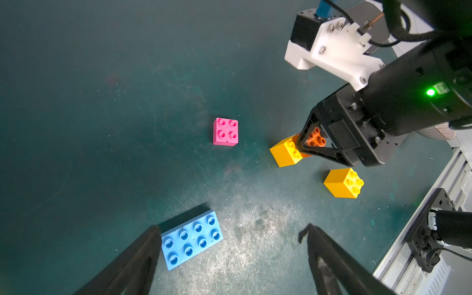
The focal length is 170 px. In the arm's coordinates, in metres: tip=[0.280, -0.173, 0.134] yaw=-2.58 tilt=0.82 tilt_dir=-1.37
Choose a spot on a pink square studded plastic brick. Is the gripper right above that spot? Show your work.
Pink square studded plastic brick: pixel (225, 135)
Spot straight below the gripper: (202, 217)
Offset right in the image ≈ 0.025 m
Offset up in the image ≈ 0.092 m
Image right, in the arm's axes = (cos(yaw), sin(yaw)) = (cos(-2.58), sin(-2.58)) = (-0.846, -0.533)
Image up, in the arm's axes = (-sin(yaw), cos(yaw)) = (0.533, -0.846)
Move = offset right × image right + offset up × image up = 0.025 × (-0.846, -0.533) + 0.092 × (0.533, -0.846) = (0.028, -0.091) m
New position = tip + move = (0.280, -0.173) + (0.028, -0.091) = (0.308, -0.264) m
Distance to move = √(0.028² + (-0.091)²) = 0.095 m
Lined up (within 0.02 m)? 0.095 ≥ 0.02, so no
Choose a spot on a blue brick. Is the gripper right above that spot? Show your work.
Blue brick: pixel (192, 237)
Spot straight below the gripper: (202, 217)
Offset right in the image ≈ -0.011 m
Offset up in the image ≈ -0.019 m
Image right, in the arm's axes = (cos(yaw), sin(yaw)) = (cos(-2.58), sin(-2.58)) = (-0.846, -0.533)
Image up, in the arm's axes = (-sin(yaw), cos(yaw)) = (0.533, -0.846)
Move = offset right × image right + offset up × image up = -0.011 × (-0.846, -0.533) + (-0.019) × (0.533, -0.846) = (-0.001, 0.022) m
New position = tip + move = (0.280, -0.173) + (-0.001, 0.022) = (0.279, -0.151) m
Distance to move = √((-0.001)² + 0.022²) = 0.022 m
Lined up (within 0.02 m)? 0.022 ≥ 0.02, so no
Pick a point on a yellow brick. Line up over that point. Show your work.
Yellow brick: pixel (343, 182)
Spot straight below the gripper: (202, 217)
Offset right in the image ≈ 0.206 m
Offset up in the image ≈ 0.037 m
Image right, in the arm's axes = (cos(yaw), sin(yaw)) = (cos(-2.58), sin(-2.58)) = (-0.846, -0.533)
Image up, in the arm's axes = (-sin(yaw), cos(yaw)) = (0.533, -0.846)
Move = offset right × image right + offset up × image up = 0.206 × (-0.846, -0.533) + 0.037 × (0.533, -0.846) = (-0.155, -0.141) m
New position = tip + move = (0.280, -0.173) + (-0.155, -0.141) = (0.125, -0.314) m
Distance to move = √((-0.155)² + (-0.141)²) = 0.210 m
Lined up already (within 0.02 m)? 0.210 ≥ 0.02, so no
